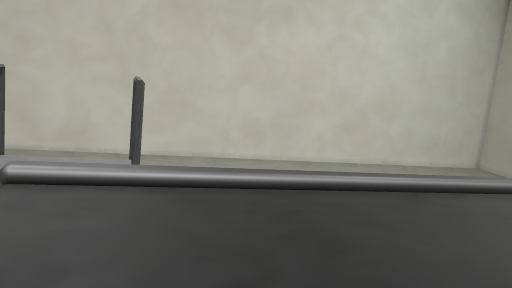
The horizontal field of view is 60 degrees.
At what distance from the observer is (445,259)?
0.237 metres

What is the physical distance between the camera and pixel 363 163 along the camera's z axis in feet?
17.279

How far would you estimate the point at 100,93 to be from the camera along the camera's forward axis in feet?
14.027

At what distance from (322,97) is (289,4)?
1.075 meters

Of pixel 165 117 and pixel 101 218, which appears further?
pixel 165 117

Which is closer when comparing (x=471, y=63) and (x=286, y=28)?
(x=286, y=28)

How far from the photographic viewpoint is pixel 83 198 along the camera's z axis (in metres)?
0.275

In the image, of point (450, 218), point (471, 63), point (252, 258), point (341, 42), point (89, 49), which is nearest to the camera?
point (252, 258)

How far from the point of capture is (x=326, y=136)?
5.060m

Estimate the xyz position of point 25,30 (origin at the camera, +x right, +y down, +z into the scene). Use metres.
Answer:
(-2.096, -1.032, 3.994)

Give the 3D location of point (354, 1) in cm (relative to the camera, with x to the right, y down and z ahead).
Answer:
(108.9, -157.5, 485.6)

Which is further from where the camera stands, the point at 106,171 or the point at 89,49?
the point at 89,49

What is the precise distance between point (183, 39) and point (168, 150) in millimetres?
1142

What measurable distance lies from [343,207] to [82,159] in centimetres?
202.9

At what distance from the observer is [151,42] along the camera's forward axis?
4324 millimetres

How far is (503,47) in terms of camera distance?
5.485 meters

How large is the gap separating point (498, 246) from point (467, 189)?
141mm

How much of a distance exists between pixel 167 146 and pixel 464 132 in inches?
147.11

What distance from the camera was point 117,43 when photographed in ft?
13.901

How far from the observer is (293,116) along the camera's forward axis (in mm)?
4898

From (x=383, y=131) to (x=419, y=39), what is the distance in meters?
1.156

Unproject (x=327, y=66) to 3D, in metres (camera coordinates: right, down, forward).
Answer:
(0.798, -0.865, 4.905)

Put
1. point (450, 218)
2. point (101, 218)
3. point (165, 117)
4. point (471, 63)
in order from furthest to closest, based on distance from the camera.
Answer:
point (471, 63) > point (165, 117) > point (450, 218) > point (101, 218)
